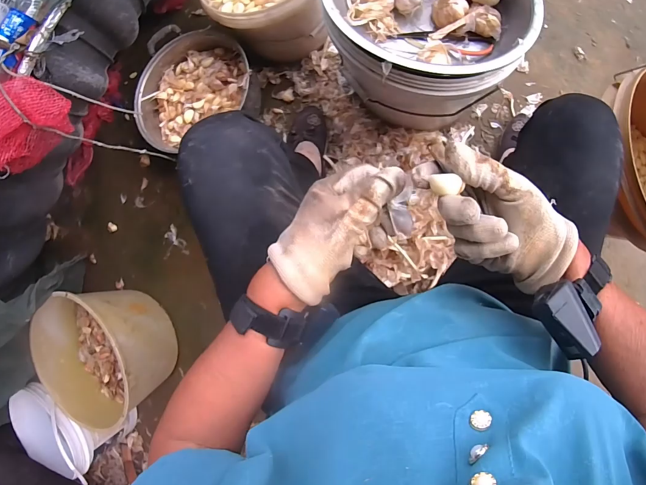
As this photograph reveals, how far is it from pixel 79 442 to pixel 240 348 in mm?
729

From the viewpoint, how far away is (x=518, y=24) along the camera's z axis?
42.2 centimetres

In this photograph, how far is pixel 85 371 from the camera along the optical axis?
0.773 metres

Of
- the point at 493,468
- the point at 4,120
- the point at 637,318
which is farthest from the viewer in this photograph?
the point at 4,120

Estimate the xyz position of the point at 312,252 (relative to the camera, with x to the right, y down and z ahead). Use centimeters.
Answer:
(-0.8, 0.8, 29.3)

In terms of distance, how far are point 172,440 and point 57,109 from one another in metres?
0.421

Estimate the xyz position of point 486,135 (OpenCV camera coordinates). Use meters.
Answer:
(0.365, -0.239, 0.756)

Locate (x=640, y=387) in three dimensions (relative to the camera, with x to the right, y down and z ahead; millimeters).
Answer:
(272, 123, 215)

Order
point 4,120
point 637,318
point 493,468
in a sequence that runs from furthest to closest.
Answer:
point 4,120 > point 637,318 > point 493,468

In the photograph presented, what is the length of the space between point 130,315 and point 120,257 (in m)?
0.239

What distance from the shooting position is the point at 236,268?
0.384 meters

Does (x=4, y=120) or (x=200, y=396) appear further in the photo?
(x=4, y=120)

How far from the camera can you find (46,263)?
917 mm

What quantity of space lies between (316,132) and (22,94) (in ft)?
1.846

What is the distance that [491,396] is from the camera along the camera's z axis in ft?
0.730

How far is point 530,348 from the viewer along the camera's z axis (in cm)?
31.1

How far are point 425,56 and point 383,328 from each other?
39.0 cm

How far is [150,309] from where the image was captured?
0.822 metres

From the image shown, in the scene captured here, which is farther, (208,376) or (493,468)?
(208,376)

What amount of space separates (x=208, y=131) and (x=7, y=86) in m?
0.297

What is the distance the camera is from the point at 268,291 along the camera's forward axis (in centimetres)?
30.4

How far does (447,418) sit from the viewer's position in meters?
0.215

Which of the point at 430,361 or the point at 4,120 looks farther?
the point at 4,120
